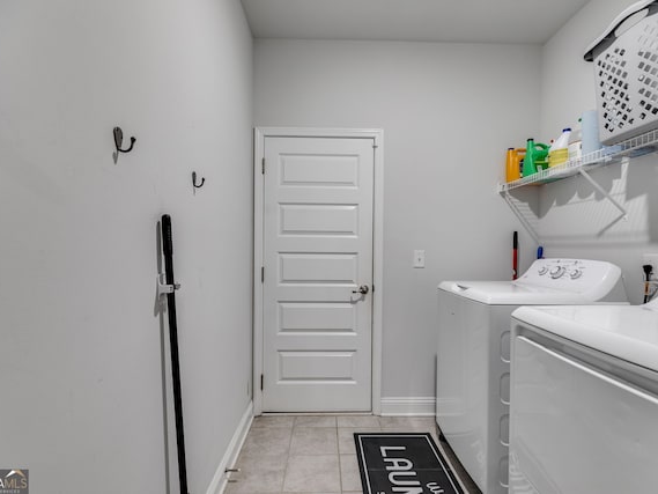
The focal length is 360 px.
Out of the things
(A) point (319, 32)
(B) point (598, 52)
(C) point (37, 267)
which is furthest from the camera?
(A) point (319, 32)

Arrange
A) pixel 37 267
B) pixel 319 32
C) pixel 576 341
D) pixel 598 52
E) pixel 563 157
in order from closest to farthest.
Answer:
pixel 37 267
pixel 576 341
pixel 598 52
pixel 563 157
pixel 319 32

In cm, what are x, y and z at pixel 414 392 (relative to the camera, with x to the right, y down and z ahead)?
(62, 105, 261)

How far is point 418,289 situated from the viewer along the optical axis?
2617 millimetres

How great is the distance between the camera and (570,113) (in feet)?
7.45

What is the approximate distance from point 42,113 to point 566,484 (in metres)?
1.53

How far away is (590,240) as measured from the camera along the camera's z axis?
82.2 inches

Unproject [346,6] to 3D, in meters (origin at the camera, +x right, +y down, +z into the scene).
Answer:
(0.10, -1.46, 2.20)

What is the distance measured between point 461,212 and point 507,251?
43 cm

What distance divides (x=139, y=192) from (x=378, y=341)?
1989mm

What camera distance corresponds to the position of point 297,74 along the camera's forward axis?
258 centimetres

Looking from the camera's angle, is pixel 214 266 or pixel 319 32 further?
pixel 319 32

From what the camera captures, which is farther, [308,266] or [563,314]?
[308,266]

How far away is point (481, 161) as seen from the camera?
2609 mm

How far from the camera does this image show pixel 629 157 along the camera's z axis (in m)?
1.79

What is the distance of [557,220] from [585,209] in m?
0.27

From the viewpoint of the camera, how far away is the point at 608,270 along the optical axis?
5.73 ft

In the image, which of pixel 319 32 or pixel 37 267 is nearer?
pixel 37 267

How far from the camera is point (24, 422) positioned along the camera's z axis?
0.64 meters

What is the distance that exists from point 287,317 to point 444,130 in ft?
5.78

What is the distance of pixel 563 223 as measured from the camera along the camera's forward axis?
2.34 metres

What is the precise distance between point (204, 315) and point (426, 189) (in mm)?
1777

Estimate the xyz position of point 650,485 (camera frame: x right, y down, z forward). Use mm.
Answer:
(663, 492, 753)
